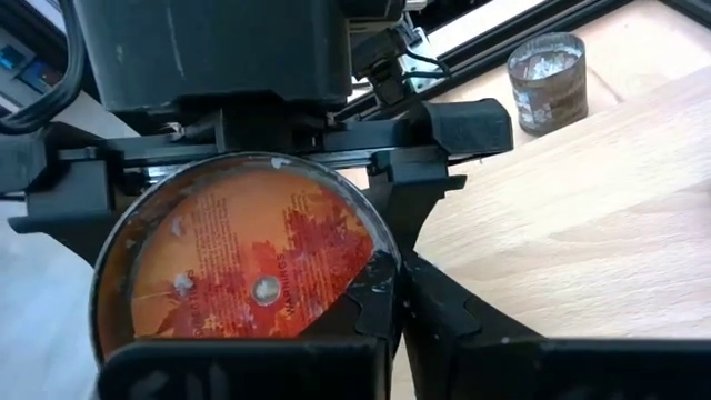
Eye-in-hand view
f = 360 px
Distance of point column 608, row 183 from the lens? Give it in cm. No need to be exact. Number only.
22
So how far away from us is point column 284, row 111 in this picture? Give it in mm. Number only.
105
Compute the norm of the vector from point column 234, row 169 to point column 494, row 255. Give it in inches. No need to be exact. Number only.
7
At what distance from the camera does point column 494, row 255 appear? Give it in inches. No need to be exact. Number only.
9
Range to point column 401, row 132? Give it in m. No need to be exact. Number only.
0.13
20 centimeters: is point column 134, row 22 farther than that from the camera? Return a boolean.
False
